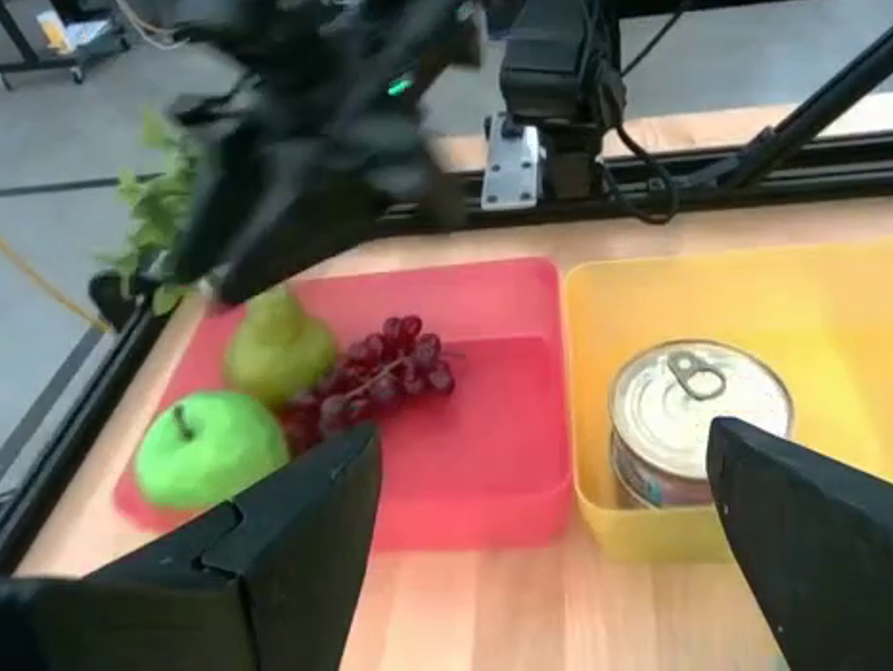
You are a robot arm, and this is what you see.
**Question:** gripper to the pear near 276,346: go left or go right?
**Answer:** Left.

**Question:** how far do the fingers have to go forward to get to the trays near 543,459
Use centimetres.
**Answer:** 25 centimetres.

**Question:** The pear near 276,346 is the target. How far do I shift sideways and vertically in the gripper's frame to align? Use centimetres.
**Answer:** Left 15 centimetres; down 9 centimetres.

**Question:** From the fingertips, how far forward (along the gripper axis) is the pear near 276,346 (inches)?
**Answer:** 11 inches.

